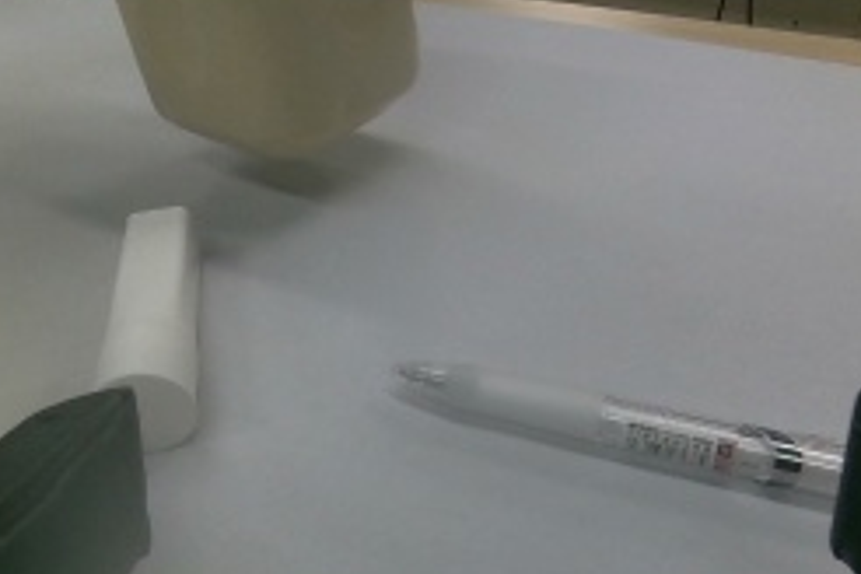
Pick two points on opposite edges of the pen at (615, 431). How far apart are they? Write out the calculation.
Actual size ~ 1.4 cm
Endpoints: (610, 459), (621, 401)
Size in the image = sqrt((621 - 610)**2 + (459 - 401)**2) = 59 px
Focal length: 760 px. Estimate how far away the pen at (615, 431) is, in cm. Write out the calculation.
Depth = focal length * actual size / size in the image = 760 * 1.4 / 59 = 18.0 cm
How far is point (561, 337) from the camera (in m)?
0.209
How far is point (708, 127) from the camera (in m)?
0.302
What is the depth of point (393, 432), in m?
0.186
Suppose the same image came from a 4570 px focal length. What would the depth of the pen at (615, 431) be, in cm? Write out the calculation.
Depth = focal length * actual size / size in the image = 4570 * 1.4 / 59 = 108.4 cm
